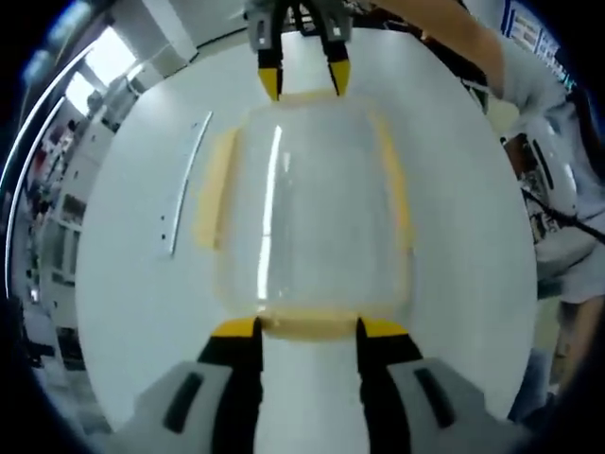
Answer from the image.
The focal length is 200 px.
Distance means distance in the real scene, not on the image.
I'd like to know the distance between the spot at pixel (316, 363) and the spot at pixel (370, 154).
=> 261 mm
Check: the spot at pixel (415, 126) nearer than 360 mm to camera? Return a boolean.
=> true
farther from camera: the spot at pixel (316, 363) than the spot at pixel (250, 195)? Return a boolean.
=> false
Distance, the spot at pixel (288, 391) to the spot at pixel (445, 126)?
=> 444 mm
